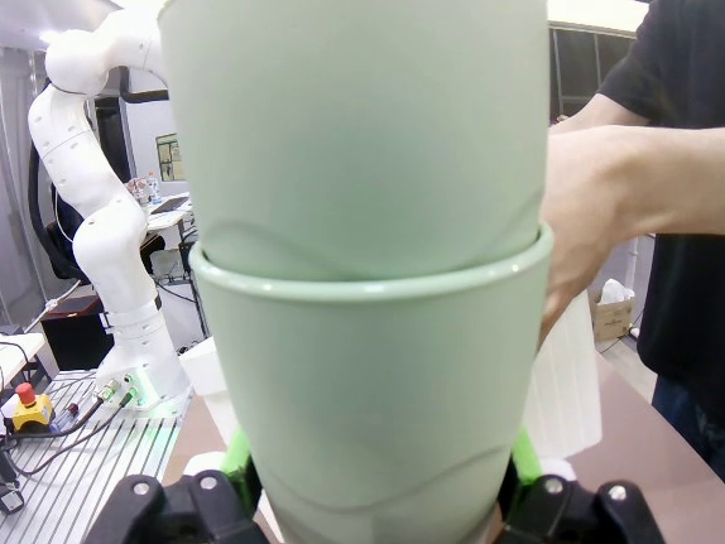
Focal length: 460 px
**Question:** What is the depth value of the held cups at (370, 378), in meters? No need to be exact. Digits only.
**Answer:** 0.07

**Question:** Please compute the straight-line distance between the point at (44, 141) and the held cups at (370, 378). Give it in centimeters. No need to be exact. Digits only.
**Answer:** 82

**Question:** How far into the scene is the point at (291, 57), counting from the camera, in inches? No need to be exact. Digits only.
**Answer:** 2

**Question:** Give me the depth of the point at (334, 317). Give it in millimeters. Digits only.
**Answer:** 68

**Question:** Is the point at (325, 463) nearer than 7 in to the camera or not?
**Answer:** yes

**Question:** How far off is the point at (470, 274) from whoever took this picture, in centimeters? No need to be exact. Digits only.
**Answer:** 7

